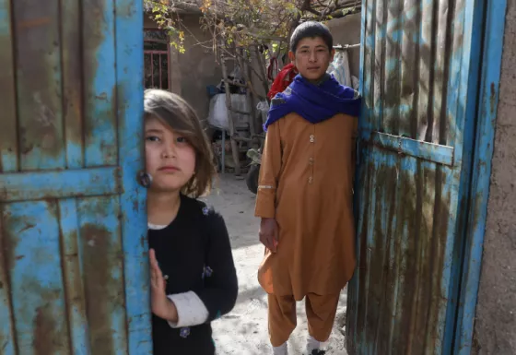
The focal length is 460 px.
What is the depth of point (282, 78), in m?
3.29
